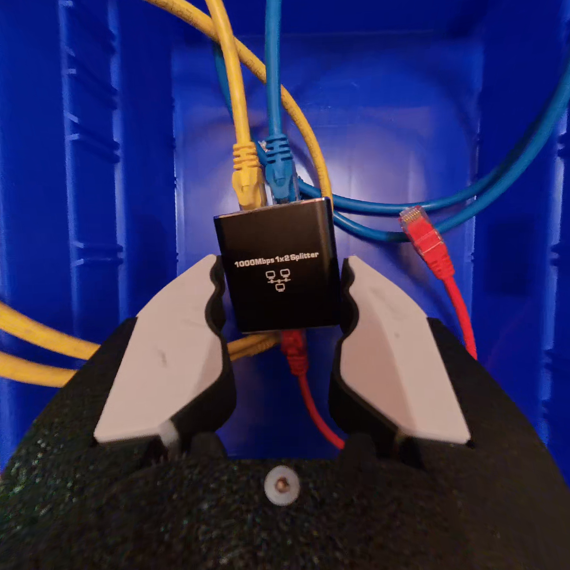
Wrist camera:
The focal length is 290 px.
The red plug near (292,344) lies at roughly 0.14 m from the camera.
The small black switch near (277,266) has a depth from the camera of 0.13 m.
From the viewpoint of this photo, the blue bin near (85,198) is 0.12 m away.
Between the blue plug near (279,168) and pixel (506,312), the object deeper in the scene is pixel (506,312).
